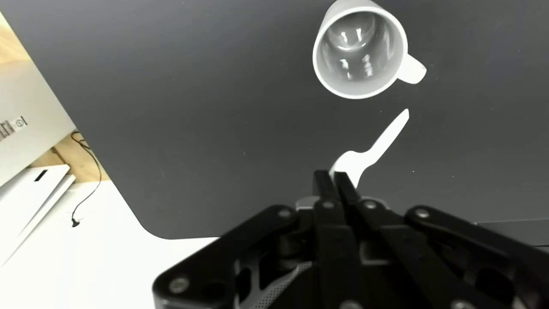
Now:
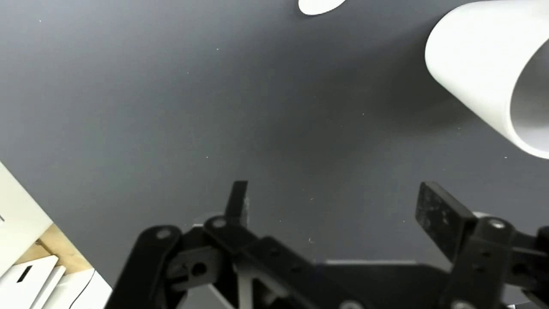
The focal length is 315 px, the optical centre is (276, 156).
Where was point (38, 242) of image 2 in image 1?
[54, 150]
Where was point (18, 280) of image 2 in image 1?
[35, 180]
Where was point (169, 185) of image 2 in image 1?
[148, 96]
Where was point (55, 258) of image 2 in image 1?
[67, 167]
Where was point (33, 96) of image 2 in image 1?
[59, 16]
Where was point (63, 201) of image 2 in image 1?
[74, 96]
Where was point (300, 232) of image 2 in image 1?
[238, 147]
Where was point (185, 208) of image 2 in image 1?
[158, 115]
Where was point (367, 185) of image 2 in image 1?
[285, 118]
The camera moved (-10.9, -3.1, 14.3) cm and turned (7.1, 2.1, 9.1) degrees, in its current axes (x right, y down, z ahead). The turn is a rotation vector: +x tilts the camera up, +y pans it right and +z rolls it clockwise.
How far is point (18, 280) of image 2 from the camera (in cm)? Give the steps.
Match in image 1: (35, 180)
Lens distortion: small
Without the rotation = (35, 180) rotated by (-7.1, -2.1, -9.1) degrees = (20, 262)
Parallax in y = 262 - 280 = -18 px
Pixels from centre = 262 - 156 = 106 px
Depth = (focal length × move down - pixels from centre × move ahead) / parallax = (315 × (-3.1) - 106 × 14.3) / (-18) = (-976.5 - 1515.8) / (-18) = -2492.3 / (-18) = 138.5 cm
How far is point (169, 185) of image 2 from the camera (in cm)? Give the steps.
Match in image 1: (148, 96)
Lens distortion: small
Without the rotation = (148, 96) rotated by (-7.1, -2.1, -9.1) degrees = (131, 157)
Parallax in x = 131 - 169 = -38 px
Pixels from centre = 131 - 276 = -145 px
Depth = (focal length × move right - pixels from centre × move ahead) / parallax = (315 × (-10.9) - (-145) × 14.3) / (-38) = (-3433.5 - (-2073.5)) / (-38) = -1360 / (-38) = 35.8 cm
